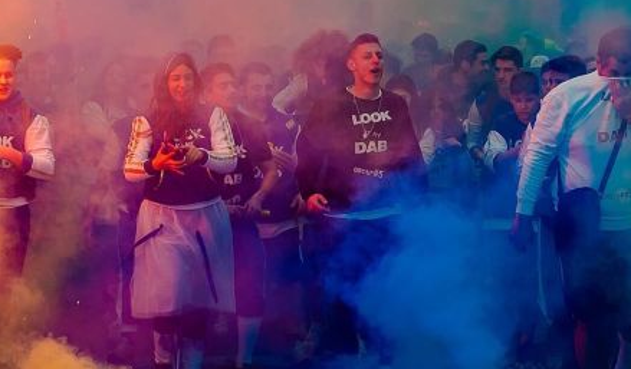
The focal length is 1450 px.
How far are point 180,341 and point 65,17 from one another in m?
4.59

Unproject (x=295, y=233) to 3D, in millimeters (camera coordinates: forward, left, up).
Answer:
(9147, 128, -308)

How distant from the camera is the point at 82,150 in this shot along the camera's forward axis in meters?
9.50

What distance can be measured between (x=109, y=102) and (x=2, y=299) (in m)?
2.16

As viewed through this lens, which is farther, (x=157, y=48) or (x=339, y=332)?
(x=157, y=48)

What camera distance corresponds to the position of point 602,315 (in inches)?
271

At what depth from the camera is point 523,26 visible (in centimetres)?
1182

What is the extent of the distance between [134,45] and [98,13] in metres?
0.46

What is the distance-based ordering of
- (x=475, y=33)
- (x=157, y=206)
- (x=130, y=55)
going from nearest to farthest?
(x=157, y=206)
(x=130, y=55)
(x=475, y=33)

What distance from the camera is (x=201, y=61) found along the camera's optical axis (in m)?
11.5

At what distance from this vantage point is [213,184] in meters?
7.90

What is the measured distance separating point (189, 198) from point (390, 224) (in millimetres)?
1389

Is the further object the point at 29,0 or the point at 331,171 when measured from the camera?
the point at 29,0

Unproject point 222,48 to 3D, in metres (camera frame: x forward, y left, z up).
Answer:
(8.96, 0.58, 0.84)

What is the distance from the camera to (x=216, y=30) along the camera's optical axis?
38.0 feet

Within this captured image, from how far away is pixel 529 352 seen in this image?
899 centimetres

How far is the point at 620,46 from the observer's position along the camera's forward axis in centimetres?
678

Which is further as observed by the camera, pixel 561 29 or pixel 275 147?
pixel 561 29

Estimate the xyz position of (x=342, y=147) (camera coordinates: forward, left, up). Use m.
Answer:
(8.44, -0.16, 0.22)

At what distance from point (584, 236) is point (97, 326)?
4153mm

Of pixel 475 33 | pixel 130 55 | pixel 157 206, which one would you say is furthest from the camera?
pixel 475 33

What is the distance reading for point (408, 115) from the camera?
27.8 ft

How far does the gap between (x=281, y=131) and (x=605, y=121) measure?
289 cm
